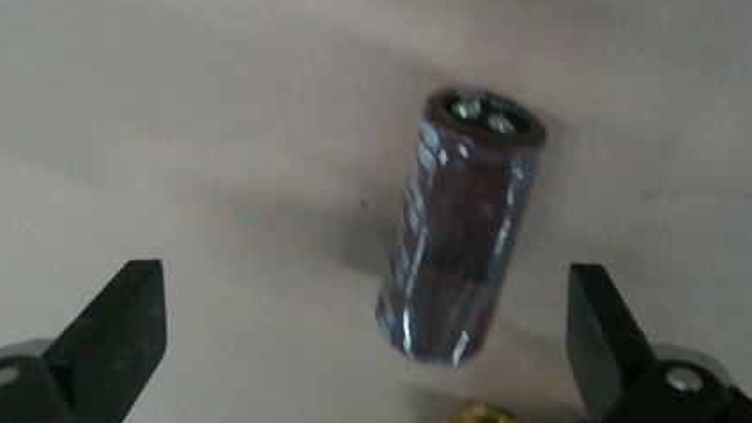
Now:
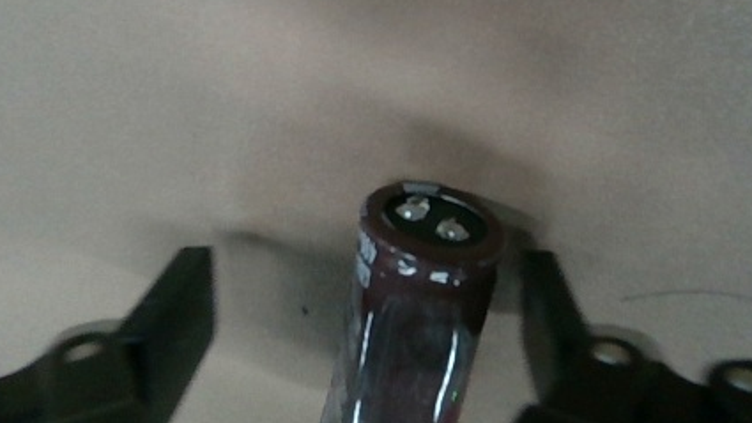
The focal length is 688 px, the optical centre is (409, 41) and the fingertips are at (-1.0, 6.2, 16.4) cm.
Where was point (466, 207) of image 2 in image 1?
[512, 111]
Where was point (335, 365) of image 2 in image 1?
[393, 246]
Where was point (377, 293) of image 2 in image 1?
[437, 174]
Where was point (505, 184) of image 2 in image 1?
[545, 95]
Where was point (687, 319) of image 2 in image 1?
[701, 214]
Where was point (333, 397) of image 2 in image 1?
[393, 269]
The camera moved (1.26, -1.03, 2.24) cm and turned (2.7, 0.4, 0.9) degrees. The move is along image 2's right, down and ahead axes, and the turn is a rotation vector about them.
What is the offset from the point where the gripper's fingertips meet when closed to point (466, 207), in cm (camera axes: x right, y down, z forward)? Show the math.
Same point in image 1: (512, 111)
Lens distortion: small
Without the rotation = (512, 111) rotated by (-2.7, -0.4, -0.9) degrees = (509, 142)
Parallax in y = 142 - 207 = -65 px
Pixels from centre = 142 - 41 = 101 px
Depth = (focal length * move down - pixels from centre * move ahead) / parallax = (688 * (-1.03) - 101 * 2.24) / (-65) = (-708.64 - 226.24) / (-65) = -934.88 / (-65) = 14.4 cm
Right of the camera = (x - centre x) * depth / focal length = (466 - 409) * 14.4 / 688 = 1.2 cm
Down from the camera = (y - centre y) * depth / focal length = (207 - 41) * 14.4 / 688 = 3.5 cm
From the fingertips = (right, down, depth) - fingertips = (1.2, 3.5, 14.4) - (-1.0, 6.2, 16.4) = (2.2, -2.7, -2.0) cm
Would closing now pinch that exact spot? no
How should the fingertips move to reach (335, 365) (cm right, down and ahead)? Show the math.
Same point in image 1: (393, 246)
Lens distortion: small
Without the rotation = (393, 246) rotated by (-2.7, -0.4, -0.9) degrees = (391, 282)
Parallax in y = 282 - 365 = -83 px
Pixels from centre = 282 - 41 = 241 px
Depth = (focal length * move down - pixels from centre * move ahead) / parallax = (688 * (-1.03) - 241 * 2.24) / (-83) = (-708.64 - 539.84) / (-83) = -1248.48 / (-83) = 15.0 cm
Right of the camera = (x - centre x) * depth / focal length = (335 - 409) * 15.0 / 688 = -1.6 cm
Down from the camera = (y - centre y) * depth / focal length = (365 - 41) * 15.0 / 688 = 7.1 cm
From the fingertips = (right, down, depth) - fingertips = (-1.6, 7.1, 15.0) - (-1.0, 6.2, 16.4) = (-0.6, 0.9, -1.4) cm
Would closing now pinch that exact spot? yes
